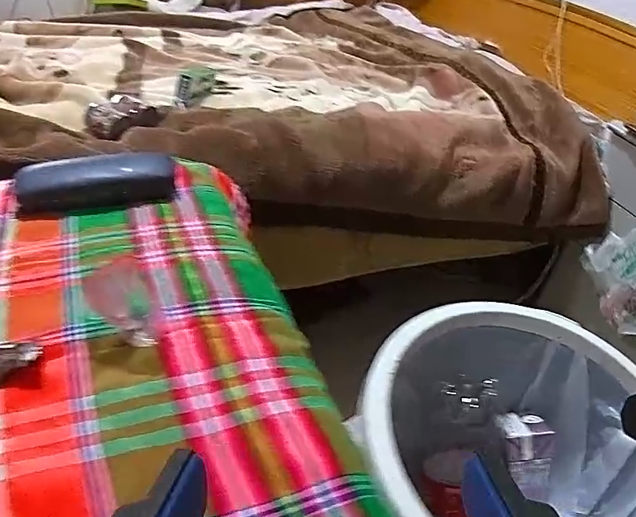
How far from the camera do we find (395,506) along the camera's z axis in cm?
20.2

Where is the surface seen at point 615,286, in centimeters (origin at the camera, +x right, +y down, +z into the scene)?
(61.1, 4.1, 88.8)

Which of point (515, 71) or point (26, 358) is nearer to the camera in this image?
point (26, 358)

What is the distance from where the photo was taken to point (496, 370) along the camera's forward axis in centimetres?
35.0

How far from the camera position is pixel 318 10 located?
6.019ft

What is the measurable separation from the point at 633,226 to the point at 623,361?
2.375 ft

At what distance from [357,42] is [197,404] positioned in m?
1.514

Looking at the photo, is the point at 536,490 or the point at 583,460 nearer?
the point at 536,490

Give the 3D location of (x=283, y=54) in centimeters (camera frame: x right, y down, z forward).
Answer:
(-9.8, -57.5, 130.1)

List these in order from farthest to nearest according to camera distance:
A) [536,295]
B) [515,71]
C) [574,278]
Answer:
[515,71] → [536,295] → [574,278]

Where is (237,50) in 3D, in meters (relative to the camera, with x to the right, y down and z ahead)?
(-0.224, -0.581, 1.278)

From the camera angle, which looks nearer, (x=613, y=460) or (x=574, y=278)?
(x=613, y=460)

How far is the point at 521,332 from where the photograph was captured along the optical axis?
0.345 meters

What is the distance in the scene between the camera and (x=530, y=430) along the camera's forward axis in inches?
12.40

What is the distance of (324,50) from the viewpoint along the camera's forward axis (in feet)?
4.426

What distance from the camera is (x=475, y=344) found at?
34.0 cm

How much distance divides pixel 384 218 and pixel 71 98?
59.1 centimetres

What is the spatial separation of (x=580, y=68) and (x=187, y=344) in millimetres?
1459

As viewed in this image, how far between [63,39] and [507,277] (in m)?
1.329

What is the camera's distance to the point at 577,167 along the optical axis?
93.6cm

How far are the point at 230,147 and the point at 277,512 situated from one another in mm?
546

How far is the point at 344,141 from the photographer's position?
73.1 centimetres

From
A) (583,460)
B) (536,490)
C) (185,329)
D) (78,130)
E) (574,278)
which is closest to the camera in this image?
(185,329)
